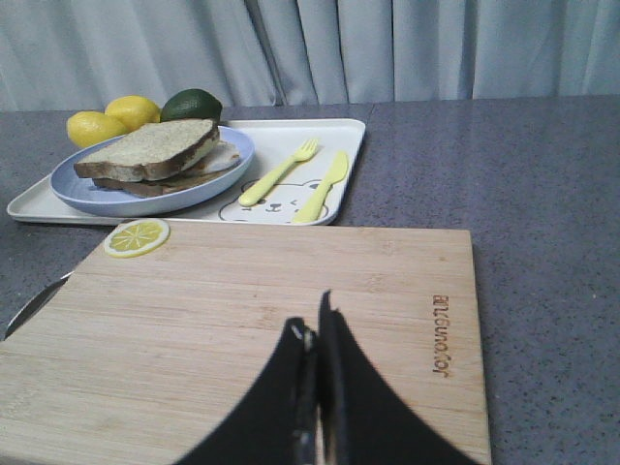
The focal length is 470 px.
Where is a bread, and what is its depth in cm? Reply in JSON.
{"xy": [158, 150], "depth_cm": 49.7}
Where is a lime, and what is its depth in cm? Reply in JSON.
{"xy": [192, 102], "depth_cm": 63.7}
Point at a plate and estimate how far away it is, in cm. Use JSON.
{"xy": [78, 193], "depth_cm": 52.3}
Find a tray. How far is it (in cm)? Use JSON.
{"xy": [276, 138], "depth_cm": 64.8}
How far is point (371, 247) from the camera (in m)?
0.39
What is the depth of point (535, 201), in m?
0.45
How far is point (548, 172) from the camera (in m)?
0.49
